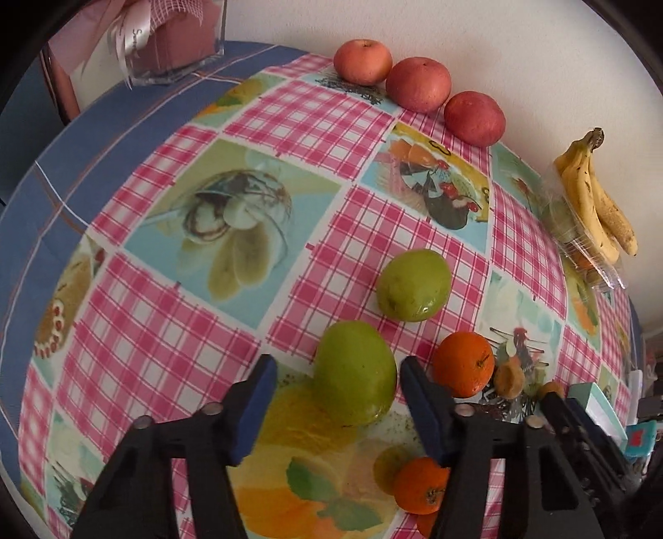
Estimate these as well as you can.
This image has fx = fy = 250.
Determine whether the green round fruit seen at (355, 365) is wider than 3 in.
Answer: no
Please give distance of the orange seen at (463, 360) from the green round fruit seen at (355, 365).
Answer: 2.4 in
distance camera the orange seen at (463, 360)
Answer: 4.7 in
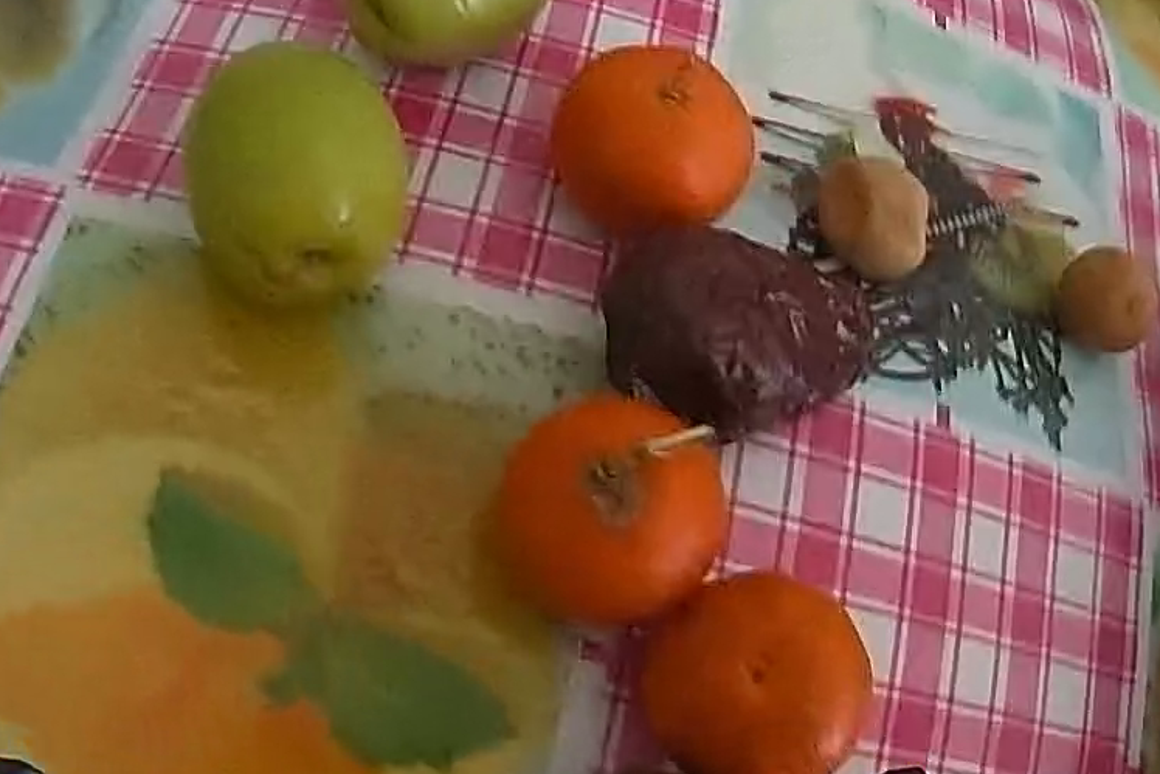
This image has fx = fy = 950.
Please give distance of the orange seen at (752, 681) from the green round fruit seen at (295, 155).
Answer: 4.1 in
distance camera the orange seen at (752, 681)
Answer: 5.1 in
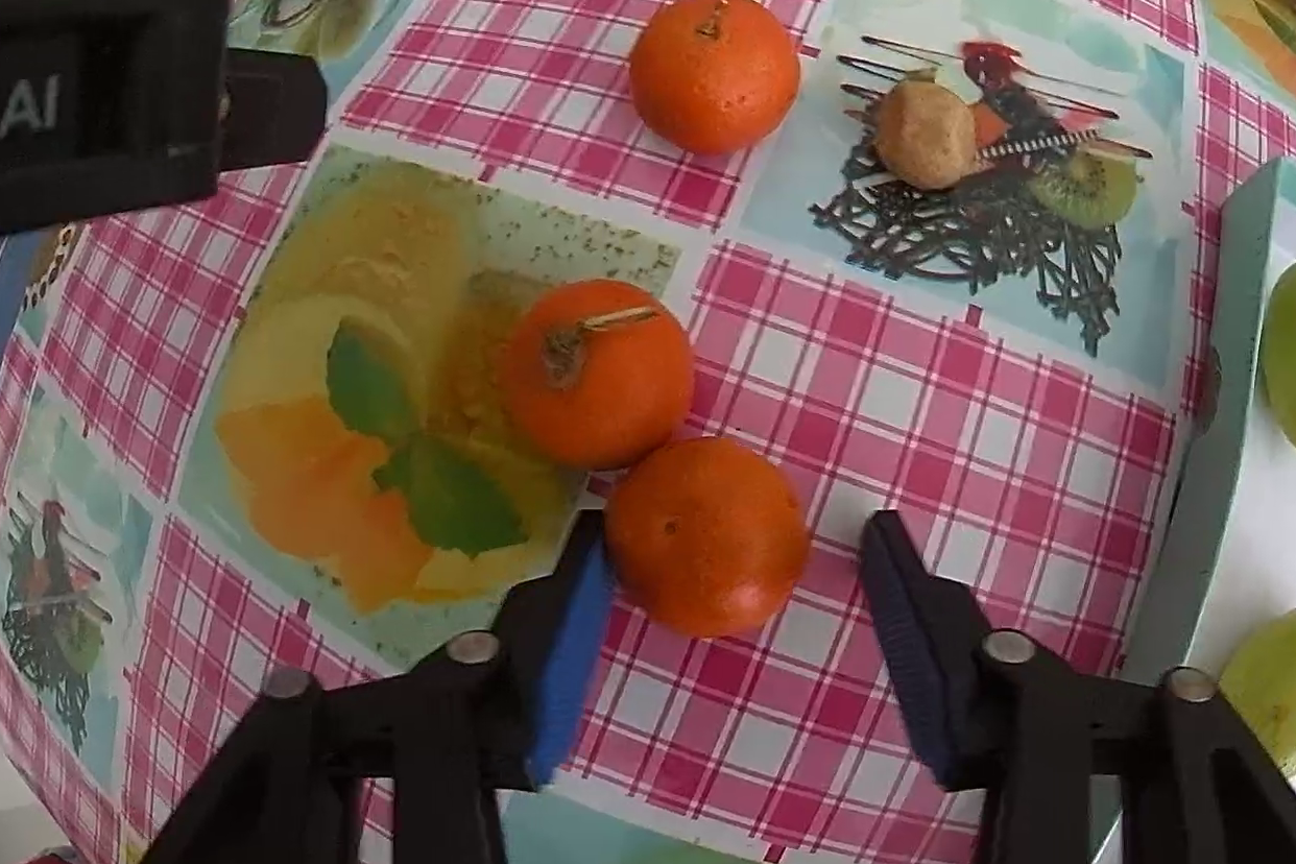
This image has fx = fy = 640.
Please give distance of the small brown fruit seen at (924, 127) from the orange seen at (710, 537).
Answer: 3.7 in
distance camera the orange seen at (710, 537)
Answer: 3.8 in
